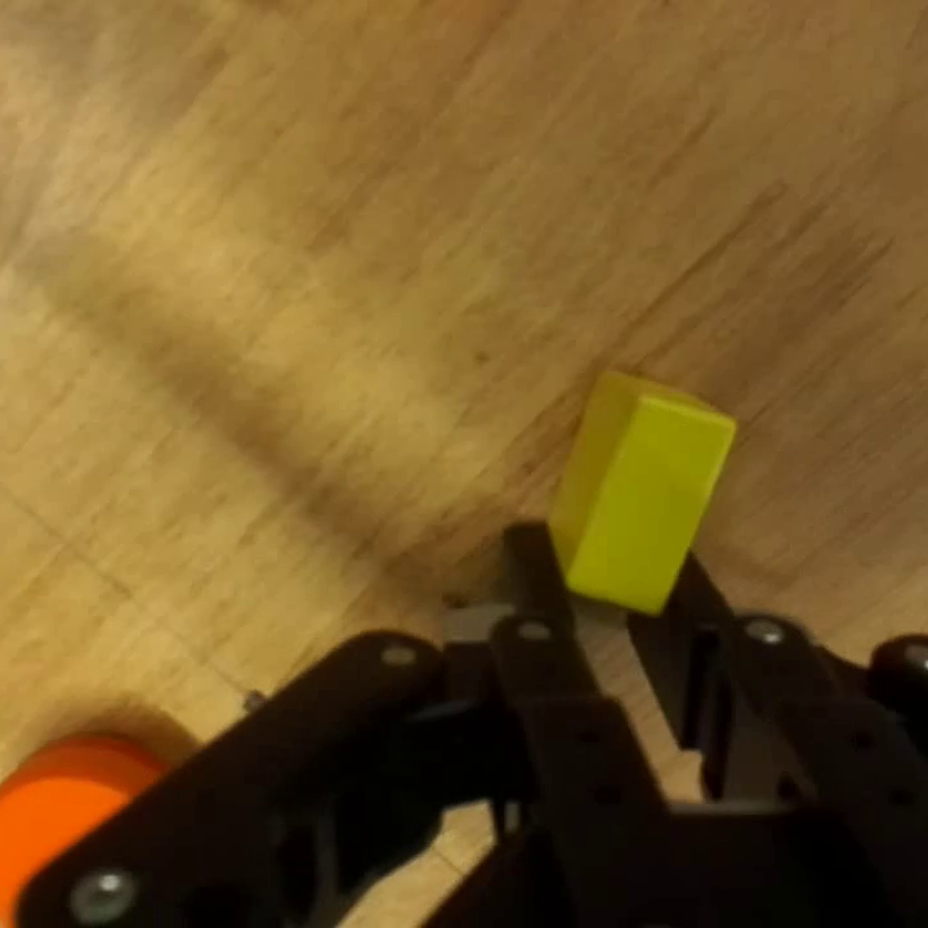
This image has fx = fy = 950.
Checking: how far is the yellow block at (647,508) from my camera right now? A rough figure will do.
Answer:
15 cm.
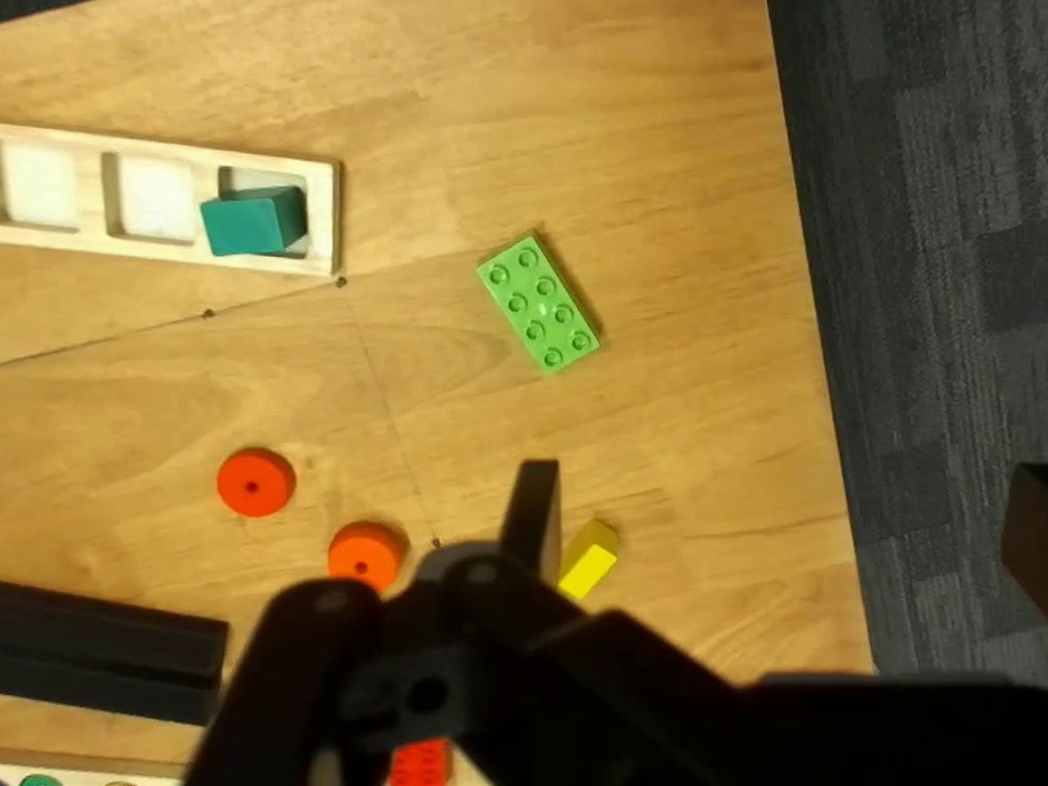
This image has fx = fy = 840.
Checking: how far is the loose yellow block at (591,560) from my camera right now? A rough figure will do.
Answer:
44 cm.
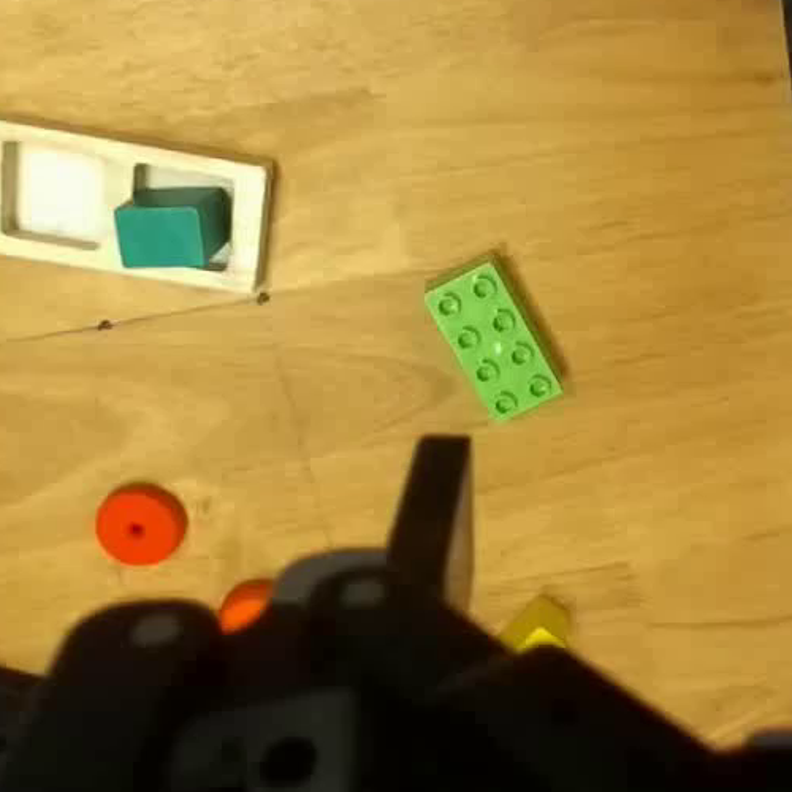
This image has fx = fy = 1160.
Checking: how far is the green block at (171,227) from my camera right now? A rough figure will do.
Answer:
44 cm.
